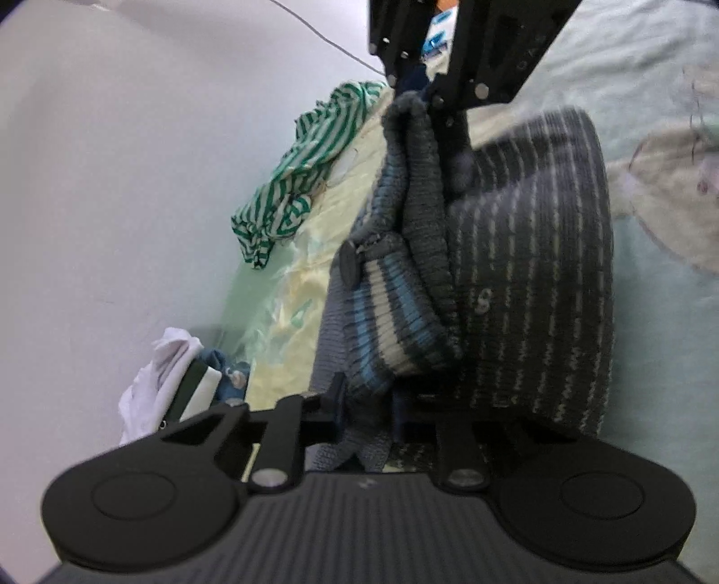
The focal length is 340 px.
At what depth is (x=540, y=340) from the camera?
0.385 feet

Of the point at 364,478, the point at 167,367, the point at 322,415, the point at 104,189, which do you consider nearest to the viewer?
the point at 364,478

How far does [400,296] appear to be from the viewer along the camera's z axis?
0.14 metres

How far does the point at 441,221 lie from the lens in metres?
0.15

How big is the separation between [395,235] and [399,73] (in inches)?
3.60

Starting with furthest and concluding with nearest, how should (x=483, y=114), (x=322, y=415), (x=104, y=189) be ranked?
1. (x=104, y=189)
2. (x=483, y=114)
3. (x=322, y=415)

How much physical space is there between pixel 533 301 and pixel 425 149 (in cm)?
8.7

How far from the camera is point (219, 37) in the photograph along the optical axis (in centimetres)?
54.6

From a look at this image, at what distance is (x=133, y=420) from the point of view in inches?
13.55

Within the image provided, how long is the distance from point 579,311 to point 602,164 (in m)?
0.08

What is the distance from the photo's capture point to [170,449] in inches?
2.38

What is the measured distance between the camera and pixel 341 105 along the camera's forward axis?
495mm

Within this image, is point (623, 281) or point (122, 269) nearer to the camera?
point (623, 281)

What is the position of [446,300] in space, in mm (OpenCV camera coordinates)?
(33, 0, 142)

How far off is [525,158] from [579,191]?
0.131 feet

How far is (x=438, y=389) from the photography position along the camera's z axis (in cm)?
13.8

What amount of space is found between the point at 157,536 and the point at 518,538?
0.191 feet

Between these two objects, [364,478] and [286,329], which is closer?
[364,478]

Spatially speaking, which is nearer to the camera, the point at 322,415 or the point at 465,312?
the point at 322,415

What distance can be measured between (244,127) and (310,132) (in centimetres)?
22.8

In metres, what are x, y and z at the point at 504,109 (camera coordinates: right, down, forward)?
(0.122, -0.173, 0.250)

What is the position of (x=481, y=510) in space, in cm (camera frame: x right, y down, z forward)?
(2.0, 3.8, 4.9)

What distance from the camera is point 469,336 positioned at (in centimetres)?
14.0
